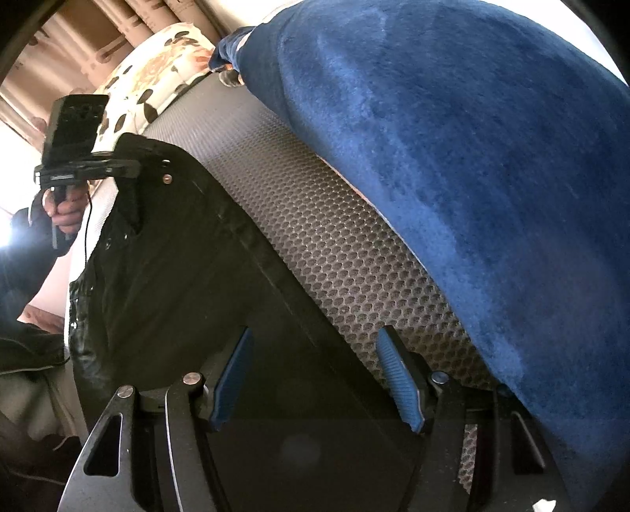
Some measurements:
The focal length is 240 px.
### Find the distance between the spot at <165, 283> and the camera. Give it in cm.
About 17.4 cm.

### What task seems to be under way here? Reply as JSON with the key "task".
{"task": "handling a black garment laid out on a bed, possibly to fold it"}

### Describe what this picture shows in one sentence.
A gripper with blue pads is held over a black garment spread on a grey textured bed surface, with a blue plush blanket on the right and a hand holding another black device on the left.

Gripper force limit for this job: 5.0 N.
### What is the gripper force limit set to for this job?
5.0 N

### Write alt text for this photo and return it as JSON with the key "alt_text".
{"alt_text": "Wide-angle view past two blue-padded gripper jaws of a black garment on a bed, beside a blue blanket and a patterned pillow"}

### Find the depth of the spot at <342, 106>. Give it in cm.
Maybe 8.2 cm.

